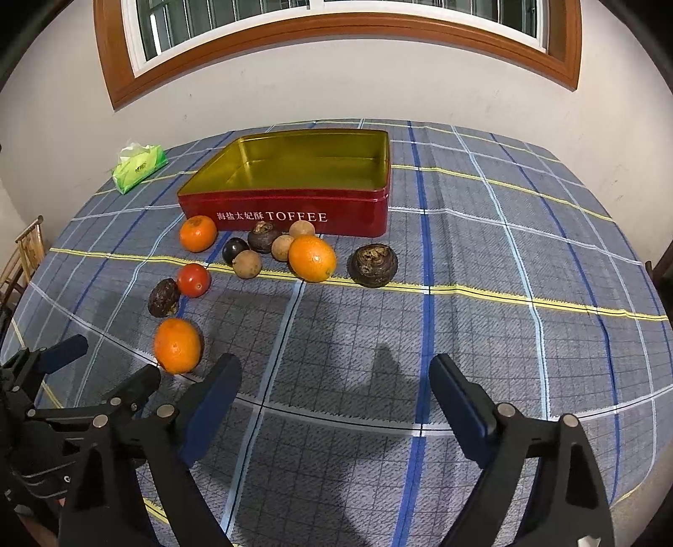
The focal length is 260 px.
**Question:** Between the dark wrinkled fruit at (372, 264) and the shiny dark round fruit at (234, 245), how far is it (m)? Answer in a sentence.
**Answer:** distance from the shiny dark round fruit at (234, 245) to the dark wrinkled fruit at (372, 264) is roughly 0.123 m

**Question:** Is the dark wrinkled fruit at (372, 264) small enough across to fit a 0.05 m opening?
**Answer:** yes

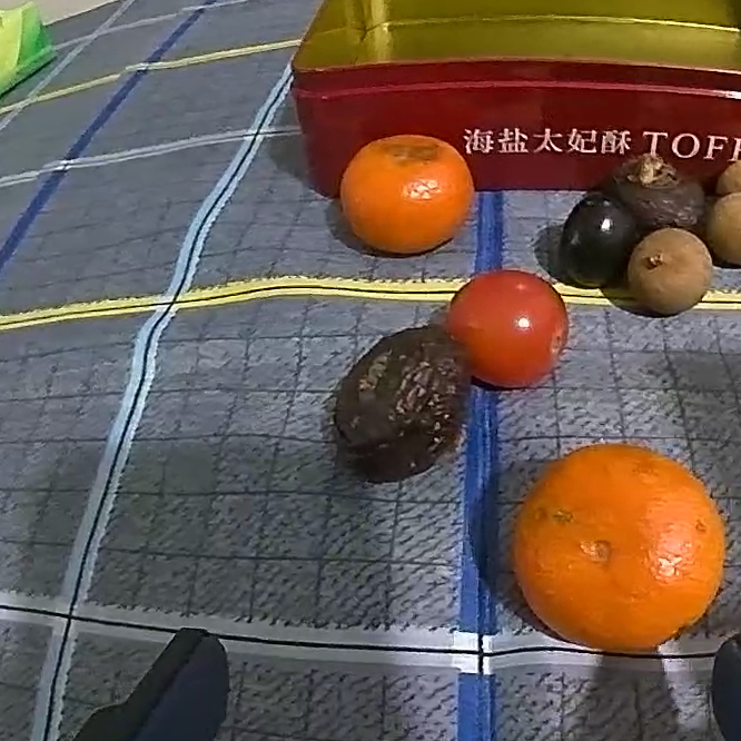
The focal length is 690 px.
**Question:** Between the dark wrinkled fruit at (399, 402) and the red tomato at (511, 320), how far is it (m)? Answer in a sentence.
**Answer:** distance from the red tomato at (511, 320) to the dark wrinkled fruit at (399, 402) is roughly 0.035 m

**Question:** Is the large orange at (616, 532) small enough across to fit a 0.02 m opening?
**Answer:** no

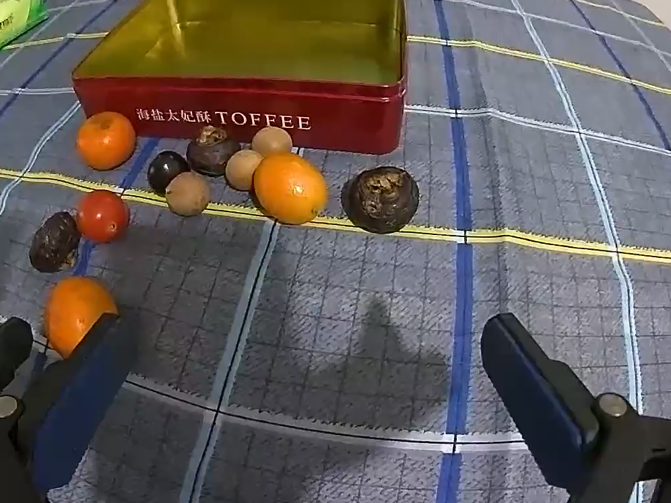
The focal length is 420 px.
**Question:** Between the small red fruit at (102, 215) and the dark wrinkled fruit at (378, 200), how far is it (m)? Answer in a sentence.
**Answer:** distance from the dark wrinkled fruit at (378, 200) to the small red fruit at (102, 215) is roughly 0.150 m

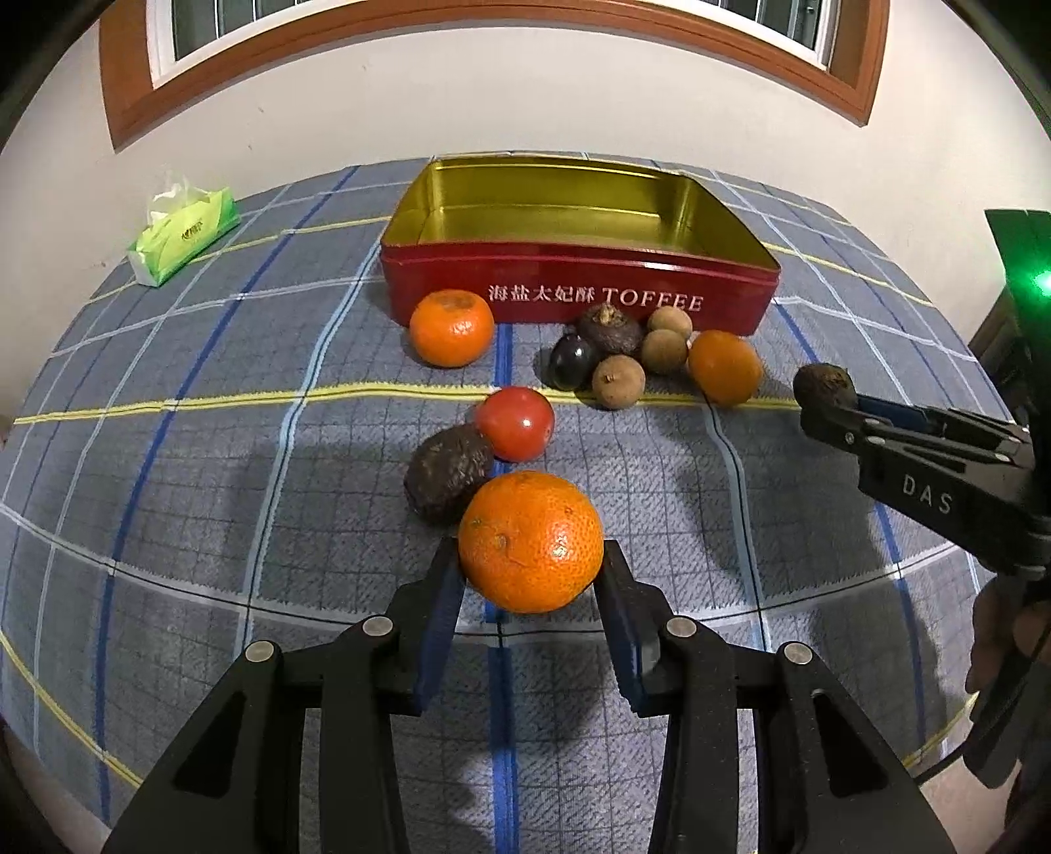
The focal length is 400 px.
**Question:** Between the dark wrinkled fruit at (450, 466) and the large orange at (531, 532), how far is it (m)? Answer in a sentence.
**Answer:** distance from the large orange at (531, 532) to the dark wrinkled fruit at (450, 466) is roughly 0.050 m

